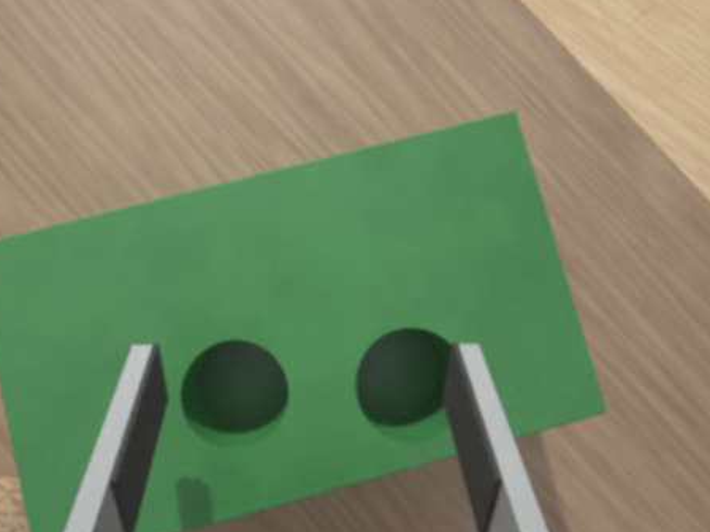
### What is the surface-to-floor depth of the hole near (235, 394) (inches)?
~1.2 in

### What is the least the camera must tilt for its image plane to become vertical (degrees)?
~83°

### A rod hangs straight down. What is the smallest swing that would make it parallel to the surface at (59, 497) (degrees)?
~90°

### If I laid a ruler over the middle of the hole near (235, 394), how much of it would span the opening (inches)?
~1.1 in

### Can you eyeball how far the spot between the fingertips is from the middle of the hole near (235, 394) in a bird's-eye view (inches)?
~0.7 in

